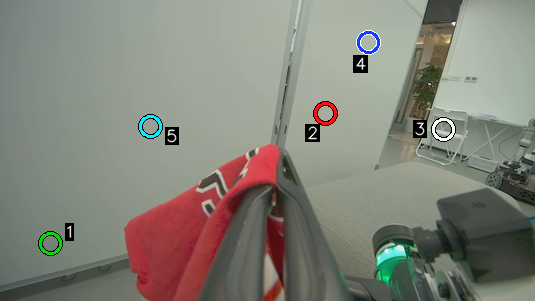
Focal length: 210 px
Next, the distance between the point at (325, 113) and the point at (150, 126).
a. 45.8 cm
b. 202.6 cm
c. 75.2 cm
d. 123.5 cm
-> c
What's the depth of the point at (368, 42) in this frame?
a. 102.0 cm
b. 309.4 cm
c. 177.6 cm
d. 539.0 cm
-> a
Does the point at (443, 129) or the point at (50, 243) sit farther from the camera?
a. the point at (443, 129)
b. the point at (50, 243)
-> a
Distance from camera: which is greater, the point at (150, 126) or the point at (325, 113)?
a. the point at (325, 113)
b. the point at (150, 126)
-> a
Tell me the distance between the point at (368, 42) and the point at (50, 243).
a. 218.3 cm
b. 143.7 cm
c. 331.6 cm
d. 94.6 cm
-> b
